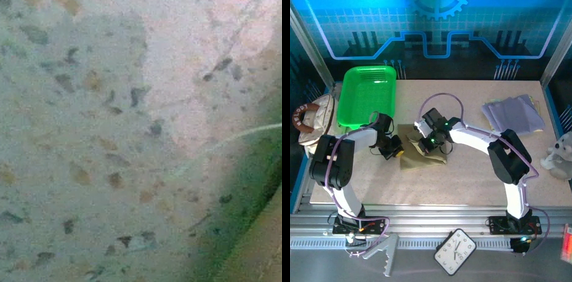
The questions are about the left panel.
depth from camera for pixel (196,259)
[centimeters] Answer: 7.8 cm
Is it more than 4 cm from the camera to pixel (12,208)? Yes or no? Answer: yes
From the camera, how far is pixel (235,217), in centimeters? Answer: 7.7 cm
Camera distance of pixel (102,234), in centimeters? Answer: 7.1 cm
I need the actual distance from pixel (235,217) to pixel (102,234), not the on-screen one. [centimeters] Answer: 2.2 cm
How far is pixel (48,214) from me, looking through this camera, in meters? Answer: 0.067 m
